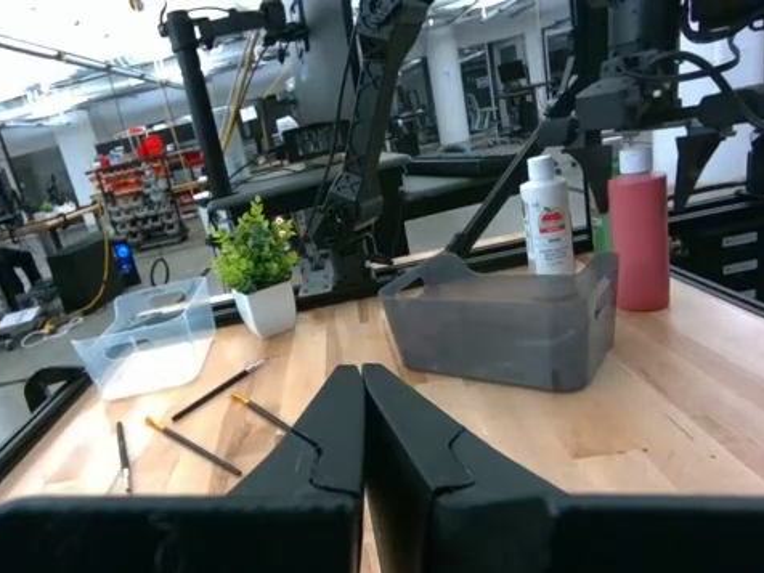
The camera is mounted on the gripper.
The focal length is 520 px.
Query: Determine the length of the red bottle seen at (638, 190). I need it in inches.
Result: 6.4
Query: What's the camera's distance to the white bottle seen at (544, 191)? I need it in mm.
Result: 482
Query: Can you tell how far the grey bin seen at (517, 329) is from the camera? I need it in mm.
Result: 439
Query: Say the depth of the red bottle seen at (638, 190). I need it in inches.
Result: 19.3
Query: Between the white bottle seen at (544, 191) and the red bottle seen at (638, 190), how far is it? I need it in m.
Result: 0.094
